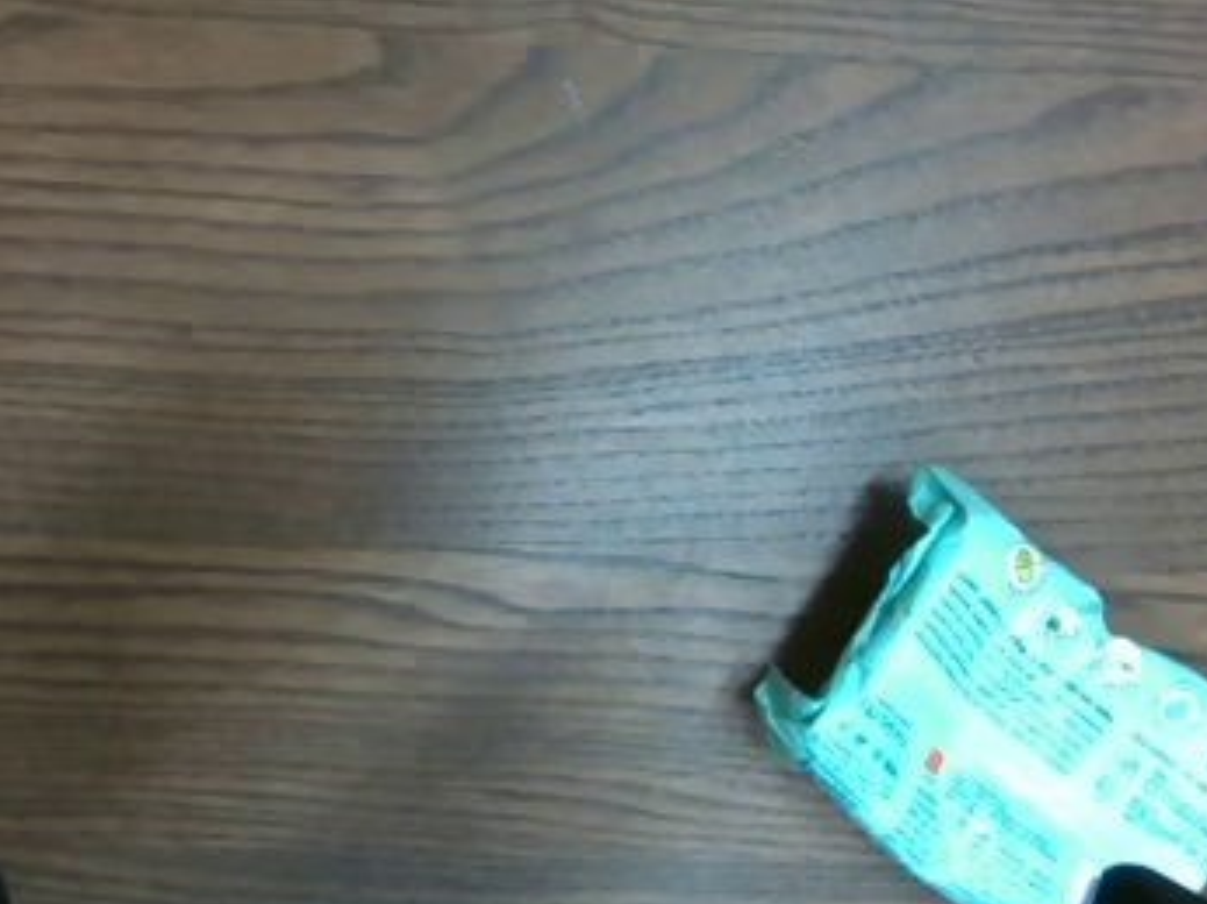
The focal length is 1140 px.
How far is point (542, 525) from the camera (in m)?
0.268
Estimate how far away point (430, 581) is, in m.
0.267
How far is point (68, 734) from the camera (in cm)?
26.3
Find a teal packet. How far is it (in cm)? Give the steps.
Location: (1027, 752)
Endpoints: (924, 878), (1113, 635)
Size in pixels = sqrt((1113 - 924)^2 + (878 - 635)^2) = 308 px
Physical size ≈ 6.8 cm
Depth = focal length * physical size / size in pixels = 1140 * 6.8 / 308 = 25.2 cm
